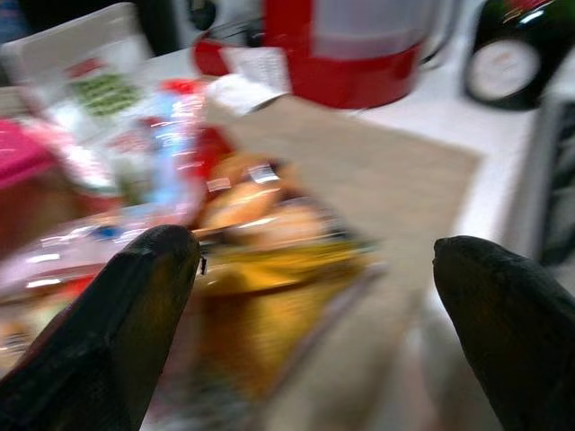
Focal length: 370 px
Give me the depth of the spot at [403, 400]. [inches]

Somewhere near 5.4 in.

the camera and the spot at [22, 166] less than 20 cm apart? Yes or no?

Yes

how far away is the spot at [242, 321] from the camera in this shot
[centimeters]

That's 12.4 cm.

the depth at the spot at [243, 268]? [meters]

Depth: 0.133 m.

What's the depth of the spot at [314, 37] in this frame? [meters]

0.323 m or so.

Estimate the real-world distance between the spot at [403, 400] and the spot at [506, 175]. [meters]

approx 0.202 m

